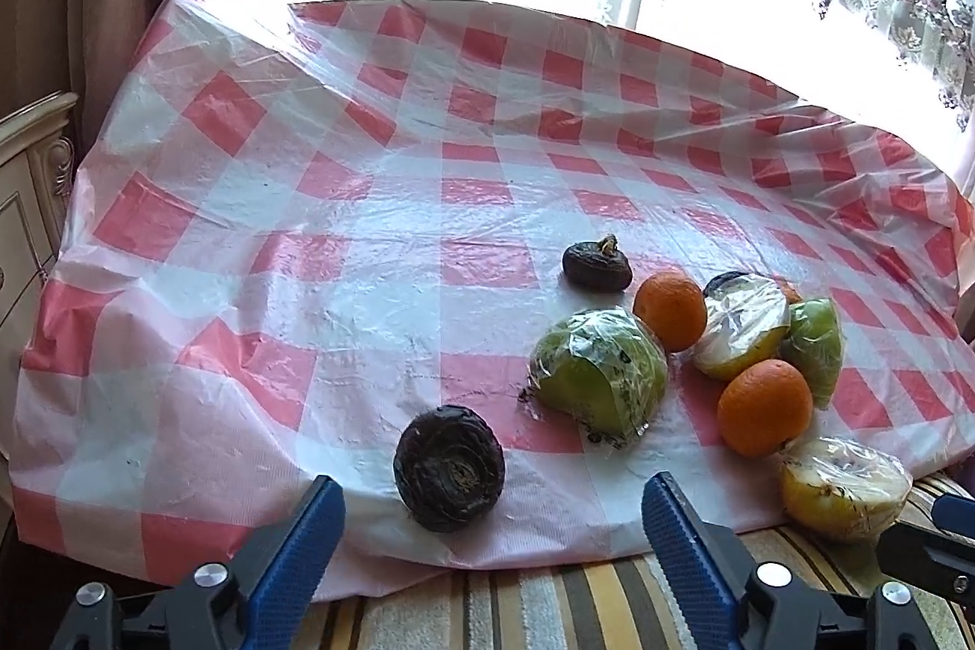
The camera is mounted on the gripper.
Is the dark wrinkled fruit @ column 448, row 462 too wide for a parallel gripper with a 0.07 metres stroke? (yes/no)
no

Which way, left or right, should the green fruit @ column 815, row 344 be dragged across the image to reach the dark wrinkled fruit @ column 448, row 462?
left

